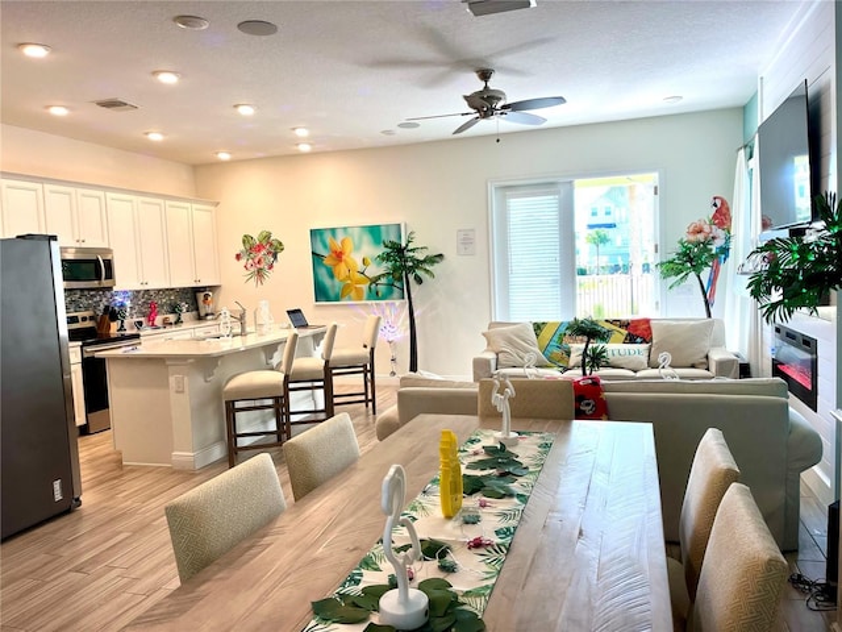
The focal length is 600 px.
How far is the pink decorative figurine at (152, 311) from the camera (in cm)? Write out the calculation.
Opposite edges: (155, 300), (149, 327)
Actual span ≈ 31.2 cm
Span in the image = √((155 − 149)² + (327 − 300)²) = 28 px
Depth = focal length × actual span ÷ span in the image = 600 × 31.2 ÷ 28 = 668.6 cm
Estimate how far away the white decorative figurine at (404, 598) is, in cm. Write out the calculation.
Opposite edges: (400, 464), (399, 630)
Actual span ≈ 30.8 cm
Span in the image = √((400 − 399)² + (630 − 464)²) = 166 px
Depth = focal length × actual span ÷ span in the image = 600 × 30.8 ÷ 166 = 111.3 cm
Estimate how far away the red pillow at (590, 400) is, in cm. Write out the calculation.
Opposite edges: (590, 375), (590, 420)
Actual span ≈ 21.5 cm
Span in the image = 420 − 375 = 45 px
Depth = focal length × actual span ÷ span in the image = 600 × 21.5 ÷ 45 = 286.7 cm
